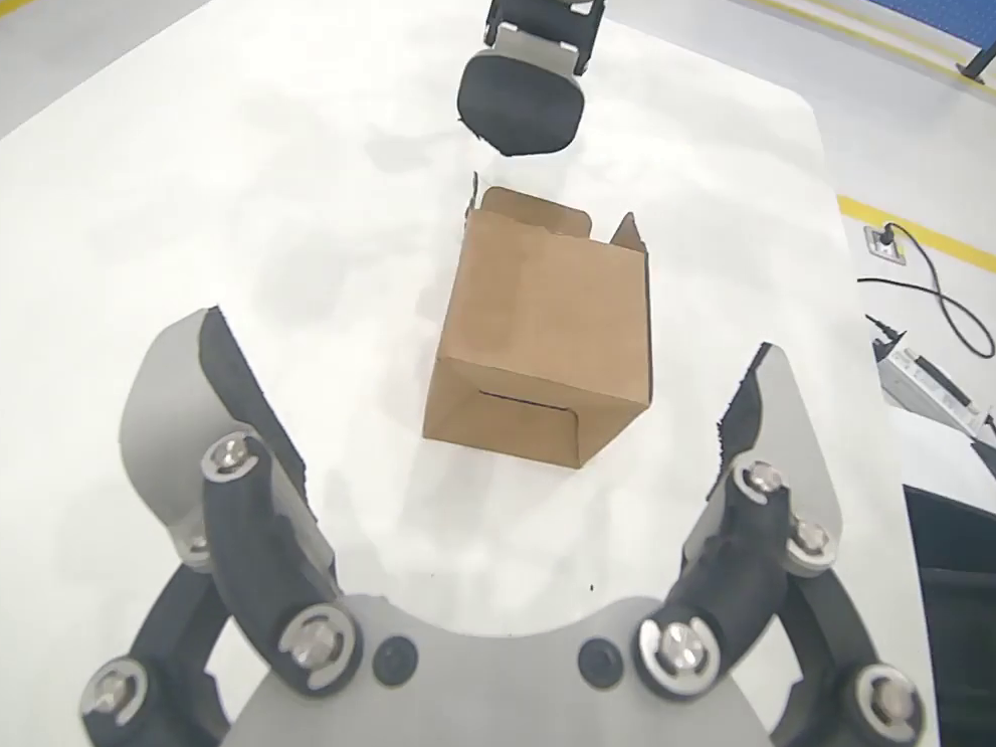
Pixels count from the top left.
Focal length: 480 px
Of two statements, 'the power strip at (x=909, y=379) is left of the centre' and 'the power strip is right of the centre', which is true, the first or the second? -> the second
On a centred gripper, which side is a bumper pad against the power strip least needed, right or left? -> left
